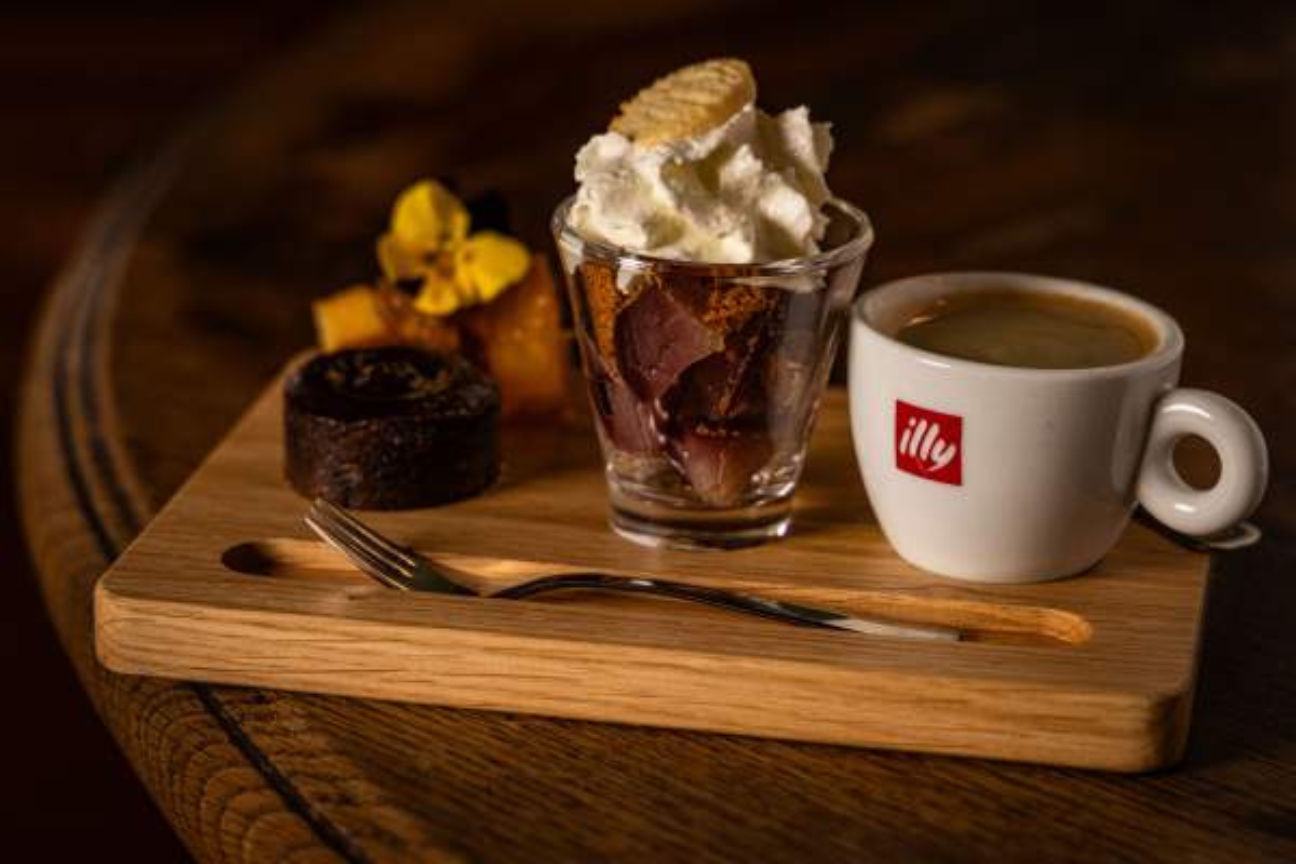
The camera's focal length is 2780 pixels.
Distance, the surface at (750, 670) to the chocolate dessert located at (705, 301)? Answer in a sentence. It comes to 78 mm.
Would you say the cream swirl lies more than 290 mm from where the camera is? Yep
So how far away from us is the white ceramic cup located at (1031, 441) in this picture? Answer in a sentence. I'd say 545 mm.
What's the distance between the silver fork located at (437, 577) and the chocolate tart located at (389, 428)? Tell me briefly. Somewhere around 44 mm.
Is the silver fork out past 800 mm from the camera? Nope
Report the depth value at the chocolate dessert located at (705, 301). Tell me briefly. 553 mm, roughly.
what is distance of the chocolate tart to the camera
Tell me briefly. 594 mm or so.
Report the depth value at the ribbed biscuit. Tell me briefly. Roughly 567 mm.
